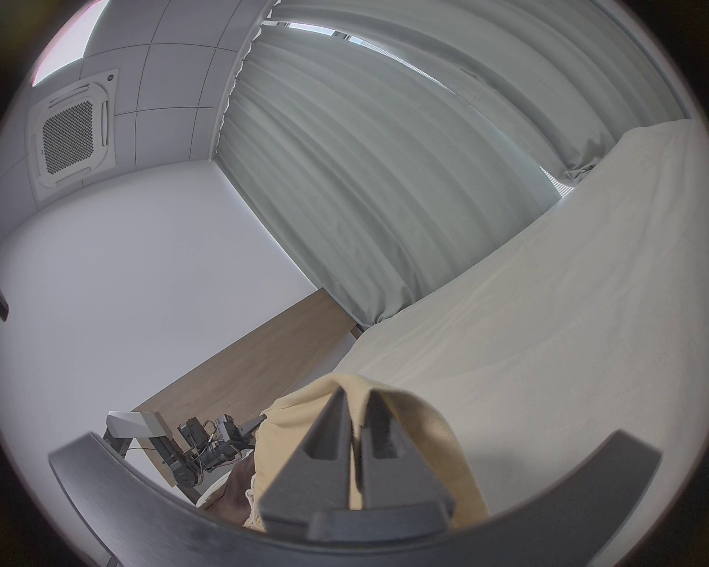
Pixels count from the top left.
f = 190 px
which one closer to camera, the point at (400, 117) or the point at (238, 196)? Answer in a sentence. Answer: In this photo, of the point at (400, 117) and the point at (238, 196), the one closer to the camera is the point at (400, 117).
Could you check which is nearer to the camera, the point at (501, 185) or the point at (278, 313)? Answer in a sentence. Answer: Of the point at (501, 185) and the point at (278, 313), the camera is closer to the point at (501, 185).
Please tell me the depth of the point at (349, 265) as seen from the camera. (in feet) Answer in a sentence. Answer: The camera depth at the point at (349, 265) is 4.2 feet.
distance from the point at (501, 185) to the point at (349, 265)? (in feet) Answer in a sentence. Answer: Measured point to point, the point at (501, 185) and the point at (349, 265) are 3.2 feet apart.
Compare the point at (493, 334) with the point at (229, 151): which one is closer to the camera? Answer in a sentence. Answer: Of the point at (493, 334) and the point at (229, 151), the camera is closer to the point at (493, 334).
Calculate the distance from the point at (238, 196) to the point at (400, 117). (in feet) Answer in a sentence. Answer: The actual distance between the point at (238, 196) and the point at (400, 117) is close to 5.3 feet.
